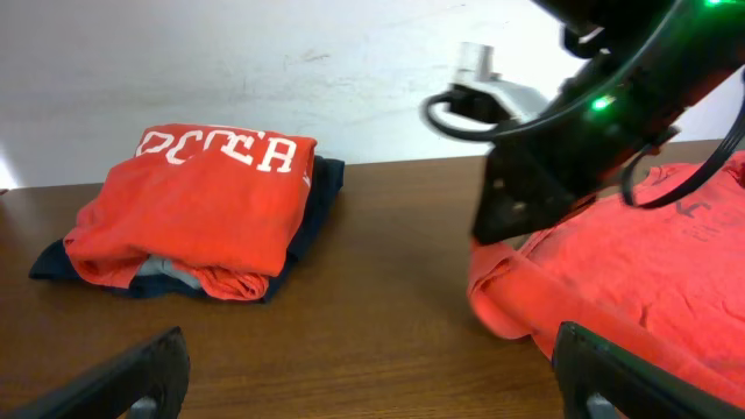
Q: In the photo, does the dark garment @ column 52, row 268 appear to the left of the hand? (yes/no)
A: Yes
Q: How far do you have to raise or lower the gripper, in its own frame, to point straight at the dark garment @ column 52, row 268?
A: Down: 6.0 inches
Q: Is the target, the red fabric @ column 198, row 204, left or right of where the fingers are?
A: Left
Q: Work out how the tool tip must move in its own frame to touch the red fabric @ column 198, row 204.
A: Left: 6.3 inches, then down: 2.9 inches, then forward: 9.5 inches
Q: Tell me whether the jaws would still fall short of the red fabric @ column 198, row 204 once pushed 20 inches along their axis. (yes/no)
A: No
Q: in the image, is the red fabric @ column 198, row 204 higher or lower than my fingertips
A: Higher
